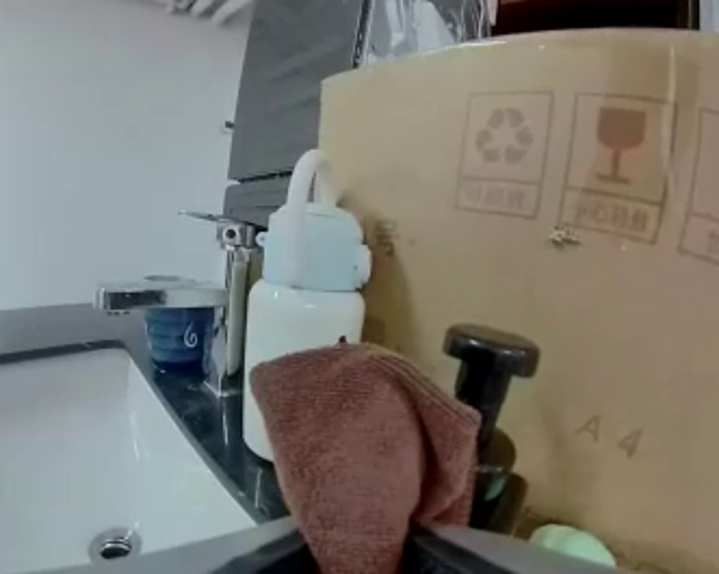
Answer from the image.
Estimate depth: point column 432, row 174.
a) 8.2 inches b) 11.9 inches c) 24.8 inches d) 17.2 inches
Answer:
a) 8.2 inches
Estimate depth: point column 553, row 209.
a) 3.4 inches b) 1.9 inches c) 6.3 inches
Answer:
c) 6.3 inches
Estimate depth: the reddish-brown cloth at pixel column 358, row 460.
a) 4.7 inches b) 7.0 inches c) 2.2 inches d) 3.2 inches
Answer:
d) 3.2 inches
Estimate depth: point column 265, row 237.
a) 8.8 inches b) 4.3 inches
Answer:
a) 8.8 inches
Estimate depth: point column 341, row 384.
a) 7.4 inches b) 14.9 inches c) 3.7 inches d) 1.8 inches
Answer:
c) 3.7 inches
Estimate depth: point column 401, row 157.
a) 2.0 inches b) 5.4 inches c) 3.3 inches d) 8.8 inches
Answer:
d) 8.8 inches
